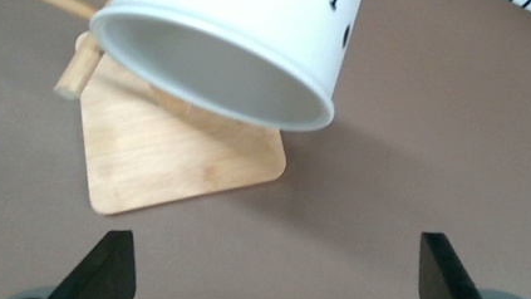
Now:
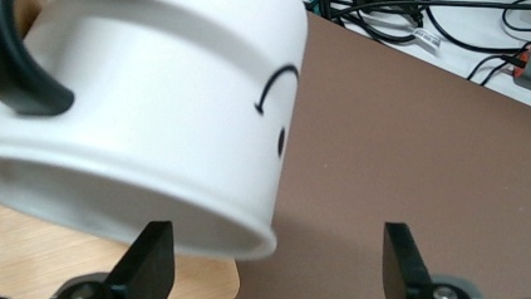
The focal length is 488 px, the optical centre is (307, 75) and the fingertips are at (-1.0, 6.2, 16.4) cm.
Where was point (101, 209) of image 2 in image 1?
[198, 74]
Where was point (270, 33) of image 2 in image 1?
out of view
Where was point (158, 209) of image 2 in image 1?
[248, 74]
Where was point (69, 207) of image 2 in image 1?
[172, 71]
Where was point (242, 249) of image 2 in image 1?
[305, 119]
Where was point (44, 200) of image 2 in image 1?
[155, 62]
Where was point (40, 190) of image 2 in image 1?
[156, 52]
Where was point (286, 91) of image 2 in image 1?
out of view
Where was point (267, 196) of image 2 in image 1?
[331, 76]
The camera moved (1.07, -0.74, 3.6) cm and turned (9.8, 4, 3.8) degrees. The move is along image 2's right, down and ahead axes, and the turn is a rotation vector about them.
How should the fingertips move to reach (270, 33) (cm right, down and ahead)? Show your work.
Match in image 1: out of view, so can't triangulate
Estimated depth: about 14.9 cm
Right of the camera = (x - centre x) * depth / focal length = (270 - 307) * 14.9 / 488 = -1.1 cm
Down from the camera = (y - centre y) * depth / focal length = (33 - 75) * 14.9 / 488 = -1.3 cm
Offset = (right, down, depth) - fingertips = (-1.1, -1.3, 14.9) - (-1.0, 6.2, 16.4) = (-0.1, -7.5, -1.5) cm
Between the fingers? no
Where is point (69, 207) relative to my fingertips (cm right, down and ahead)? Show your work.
Match in image 1: (172, 71)
Lens distortion: small
Without the rotation = (172, 71) rotated by (-9.8, -4, -3.8) degrees = (135, 167)
Parallax in x = 135 - 69 = 66 px
Pixels from centre = 135 - 307 = -172 px
Depth = (focal length * move right - pixels from centre * move ahead) / parallax = (488 * 1.07 - (-172) * 3.6) / 66 = (522.16 - (-619.2)) / 66 = 1141.36 / 66 = 17.3 cm
Right of the camera = (x - centre x) * depth / focal length = (69 - 307) * 17.3 / 488 = -8.4 cm
Down from the camera = (y - centre y) * depth / focal length = (207 - 75) * 17.3 / 488 = 4.7 cm
Offset = (right, down, depth) - fingertips = (-8.4, 4.7, 17.3) - (-1.0, 6.2, 16.4) = (-7.4, -1.5, 0.9) cm
Between the fingers? no
